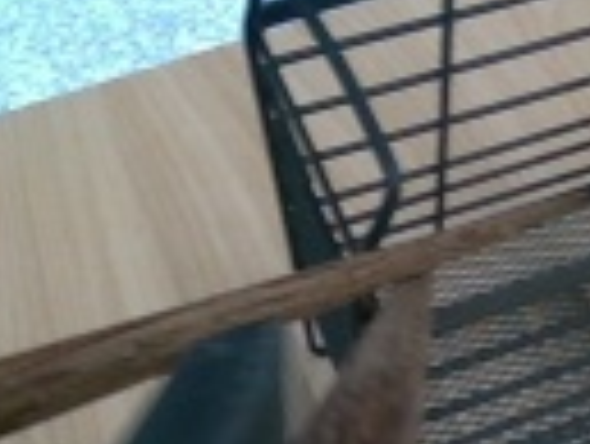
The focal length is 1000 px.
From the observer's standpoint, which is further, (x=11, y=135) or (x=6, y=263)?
(x=11, y=135)

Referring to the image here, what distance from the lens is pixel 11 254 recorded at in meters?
0.350

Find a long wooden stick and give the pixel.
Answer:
[564,203]

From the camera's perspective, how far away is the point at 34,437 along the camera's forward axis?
306mm

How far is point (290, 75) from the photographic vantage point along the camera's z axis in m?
0.391

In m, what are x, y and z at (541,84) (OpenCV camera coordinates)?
(0.093, -0.051, 0.369)

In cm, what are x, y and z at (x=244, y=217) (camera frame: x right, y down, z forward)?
(-1.6, -0.1, 34.9)

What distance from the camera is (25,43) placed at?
1386 millimetres

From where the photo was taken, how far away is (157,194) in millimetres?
360

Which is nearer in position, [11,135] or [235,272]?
[235,272]

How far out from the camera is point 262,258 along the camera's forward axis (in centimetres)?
33.6

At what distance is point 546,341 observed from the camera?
30.0 cm

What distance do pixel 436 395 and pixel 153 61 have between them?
42.95 inches

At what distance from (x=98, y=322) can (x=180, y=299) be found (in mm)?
27

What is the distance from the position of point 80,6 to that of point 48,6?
1.72 inches

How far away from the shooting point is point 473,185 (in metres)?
0.337

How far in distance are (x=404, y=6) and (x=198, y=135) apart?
3.95 inches
